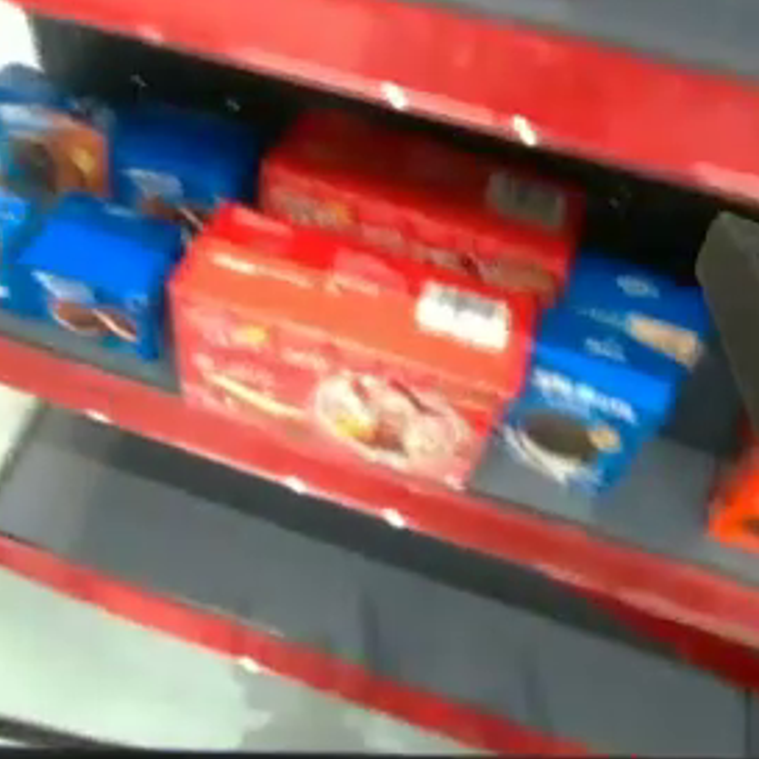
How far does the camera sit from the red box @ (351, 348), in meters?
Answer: 0.604m
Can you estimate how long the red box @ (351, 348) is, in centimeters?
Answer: 23.5cm
